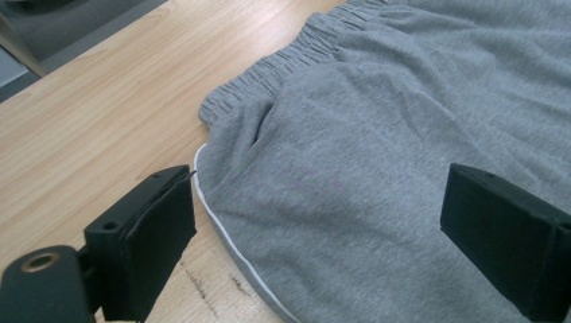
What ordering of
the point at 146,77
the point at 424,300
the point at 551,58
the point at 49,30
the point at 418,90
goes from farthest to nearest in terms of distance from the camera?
1. the point at 49,30
2. the point at 146,77
3. the point at 551,58
4. the point at 418,90
5. the point at 424,300

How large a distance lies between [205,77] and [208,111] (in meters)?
0.062

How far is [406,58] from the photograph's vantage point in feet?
0.722

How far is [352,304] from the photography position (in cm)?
16.1

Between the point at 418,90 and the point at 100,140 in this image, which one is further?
the point at 100,140

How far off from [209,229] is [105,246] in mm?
147

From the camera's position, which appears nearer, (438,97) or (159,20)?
(438,97)

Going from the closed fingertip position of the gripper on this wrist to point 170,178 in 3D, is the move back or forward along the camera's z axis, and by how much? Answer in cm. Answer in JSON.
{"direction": "back", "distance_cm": 2.8}

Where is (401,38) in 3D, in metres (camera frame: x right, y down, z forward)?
(0.094, -0.101, 0.237)

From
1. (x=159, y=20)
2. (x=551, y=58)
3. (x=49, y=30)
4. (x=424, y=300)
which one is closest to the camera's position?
(x=424, y=300)

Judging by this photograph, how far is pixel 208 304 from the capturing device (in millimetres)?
182

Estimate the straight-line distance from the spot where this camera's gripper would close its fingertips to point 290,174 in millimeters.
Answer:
64

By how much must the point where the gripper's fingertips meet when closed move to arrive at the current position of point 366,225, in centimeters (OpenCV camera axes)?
(3.7, 3.0, 5.6)

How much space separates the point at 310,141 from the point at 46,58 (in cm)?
158.0

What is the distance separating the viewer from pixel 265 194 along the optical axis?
17.8 cm

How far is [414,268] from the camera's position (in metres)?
0.164

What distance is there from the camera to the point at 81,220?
21.9cm

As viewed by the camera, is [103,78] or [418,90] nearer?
[418,90]

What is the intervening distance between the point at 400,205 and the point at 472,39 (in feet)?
0.579

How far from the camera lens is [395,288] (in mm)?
164

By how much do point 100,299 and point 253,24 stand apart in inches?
11.67

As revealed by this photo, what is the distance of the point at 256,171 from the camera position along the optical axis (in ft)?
0.594

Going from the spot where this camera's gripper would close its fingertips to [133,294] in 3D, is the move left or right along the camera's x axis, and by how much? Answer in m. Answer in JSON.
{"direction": "left", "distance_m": 0.044}

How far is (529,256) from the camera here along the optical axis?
6.7cm

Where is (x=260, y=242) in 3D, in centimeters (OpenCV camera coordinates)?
(-1.6, 5.0, 17.8)

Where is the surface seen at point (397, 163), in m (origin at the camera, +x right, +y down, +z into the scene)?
(0.074, 0.001, 0.192)

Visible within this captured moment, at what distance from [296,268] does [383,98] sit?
13.1 centimetres
